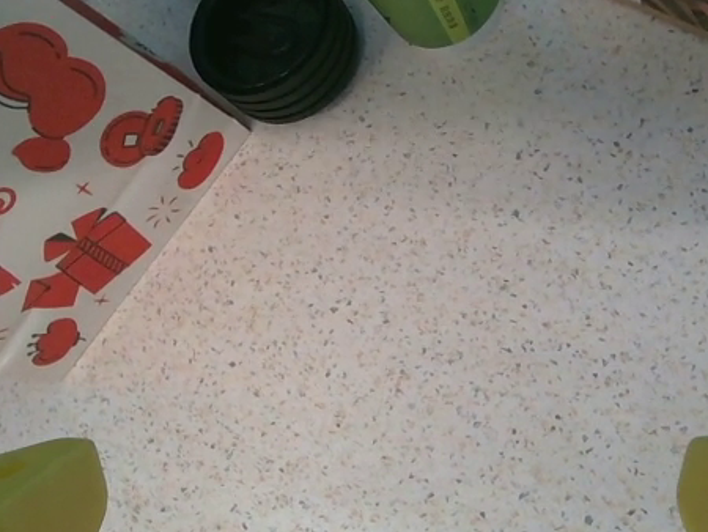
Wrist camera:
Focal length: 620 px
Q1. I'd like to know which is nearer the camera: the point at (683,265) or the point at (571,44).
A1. The point at (683,265).

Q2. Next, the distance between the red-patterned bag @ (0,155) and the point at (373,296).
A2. ~7.6 inches.

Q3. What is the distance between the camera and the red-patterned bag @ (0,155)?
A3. ~11.4 inches.

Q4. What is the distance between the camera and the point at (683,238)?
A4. ~10.7 inches.

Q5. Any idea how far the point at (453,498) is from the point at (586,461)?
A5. ~2.5 inches.

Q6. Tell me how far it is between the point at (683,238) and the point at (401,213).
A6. ~5.5 inches.

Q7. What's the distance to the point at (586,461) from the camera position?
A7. ~10.7 inches.

